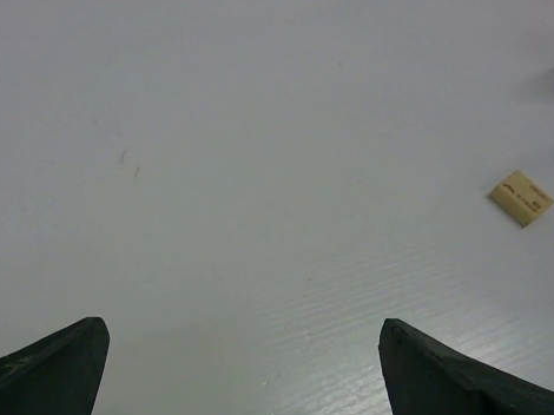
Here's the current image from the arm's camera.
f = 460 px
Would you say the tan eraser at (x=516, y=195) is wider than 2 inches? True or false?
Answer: false
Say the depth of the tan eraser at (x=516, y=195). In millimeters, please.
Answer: 293
